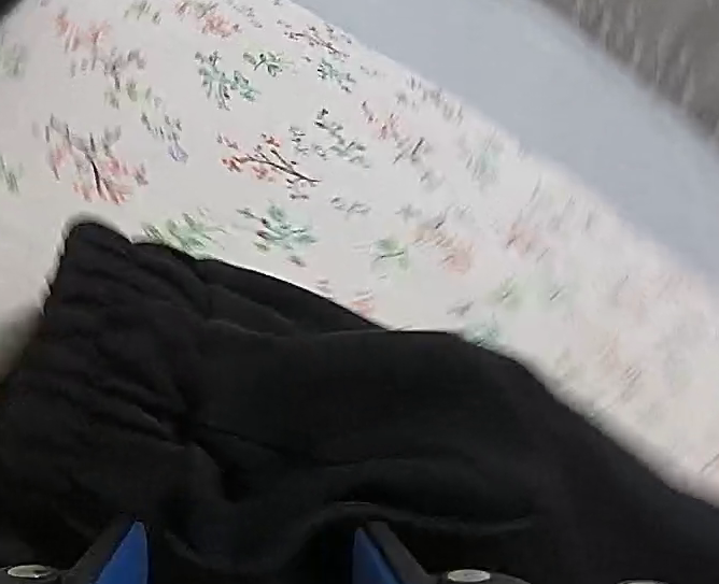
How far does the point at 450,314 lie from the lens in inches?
17.31

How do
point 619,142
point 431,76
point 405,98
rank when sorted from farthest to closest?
point 619,142 → point 431,76 → point 405,98

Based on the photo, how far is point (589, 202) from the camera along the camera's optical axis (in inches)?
27.83

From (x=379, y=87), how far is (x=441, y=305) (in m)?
0.215

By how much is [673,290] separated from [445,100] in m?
0.270

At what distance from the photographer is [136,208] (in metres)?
0.347

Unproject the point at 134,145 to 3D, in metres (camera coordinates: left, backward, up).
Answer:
(0.108, -0.373, 0.072)

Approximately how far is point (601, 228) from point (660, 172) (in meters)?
0.392

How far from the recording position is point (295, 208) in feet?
1.378

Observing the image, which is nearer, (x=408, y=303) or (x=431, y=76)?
(x=408, y=303)

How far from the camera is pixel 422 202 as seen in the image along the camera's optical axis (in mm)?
503

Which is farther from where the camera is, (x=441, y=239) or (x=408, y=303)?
(x=441, y=239)

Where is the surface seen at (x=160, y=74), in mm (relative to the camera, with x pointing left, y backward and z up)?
(108, -428, 123)

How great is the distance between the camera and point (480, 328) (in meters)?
0.450

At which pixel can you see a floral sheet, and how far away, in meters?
[233, 94], 0.457 meters

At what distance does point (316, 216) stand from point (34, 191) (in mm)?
157

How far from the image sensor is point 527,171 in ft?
2.137

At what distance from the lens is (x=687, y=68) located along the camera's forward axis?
2355 mm
